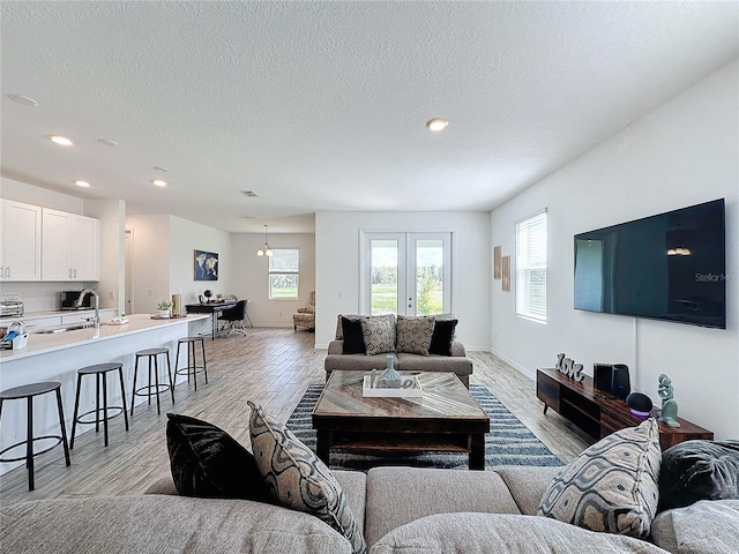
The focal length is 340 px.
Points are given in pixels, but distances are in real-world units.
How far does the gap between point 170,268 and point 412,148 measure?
19.4 feet

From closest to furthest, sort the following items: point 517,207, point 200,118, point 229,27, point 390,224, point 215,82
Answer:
point 229,27 < point 215,82 < point 200,118 < point 517,207 < point 390,224

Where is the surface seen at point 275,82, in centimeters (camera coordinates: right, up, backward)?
(-60, 125, -219)

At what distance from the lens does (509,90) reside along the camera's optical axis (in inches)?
89.5

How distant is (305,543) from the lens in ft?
2.39

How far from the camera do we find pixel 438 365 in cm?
368

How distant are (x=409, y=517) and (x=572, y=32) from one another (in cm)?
234

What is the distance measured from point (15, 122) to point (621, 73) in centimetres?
443

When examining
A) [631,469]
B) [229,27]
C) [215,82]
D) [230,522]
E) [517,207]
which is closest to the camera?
[230,522]

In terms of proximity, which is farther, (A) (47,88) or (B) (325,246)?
(B) (325,246)

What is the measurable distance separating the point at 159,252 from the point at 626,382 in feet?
25.4

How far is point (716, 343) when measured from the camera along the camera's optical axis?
2053 millimetres

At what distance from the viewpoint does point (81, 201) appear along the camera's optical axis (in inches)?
212

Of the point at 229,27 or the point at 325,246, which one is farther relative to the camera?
the point at 325,246

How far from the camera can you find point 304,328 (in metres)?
8.97

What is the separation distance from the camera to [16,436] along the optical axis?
245cm

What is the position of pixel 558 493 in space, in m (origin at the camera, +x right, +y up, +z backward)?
(0.57, -0.65, -1.03)

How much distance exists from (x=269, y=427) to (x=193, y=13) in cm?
190

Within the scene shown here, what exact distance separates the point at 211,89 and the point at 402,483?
8.39 ft

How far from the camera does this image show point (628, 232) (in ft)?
8.80

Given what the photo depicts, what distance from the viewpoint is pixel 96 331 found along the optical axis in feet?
10.1

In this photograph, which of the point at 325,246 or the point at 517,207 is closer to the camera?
the point at 517,207

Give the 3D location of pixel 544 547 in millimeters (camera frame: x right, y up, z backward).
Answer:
(360, -557, -704)
